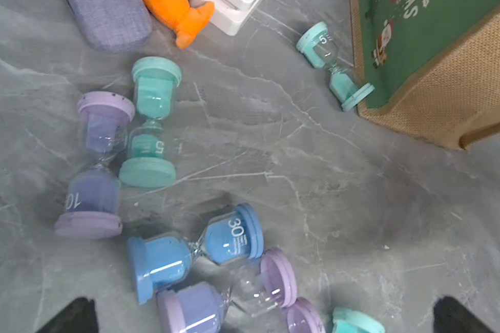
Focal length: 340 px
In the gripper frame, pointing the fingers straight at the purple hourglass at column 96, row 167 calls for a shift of 13.1 cm left and 5.9 cm down.
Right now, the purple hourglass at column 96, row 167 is 21.0 cm from the gripper tips.
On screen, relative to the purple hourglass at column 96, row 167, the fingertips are lower.
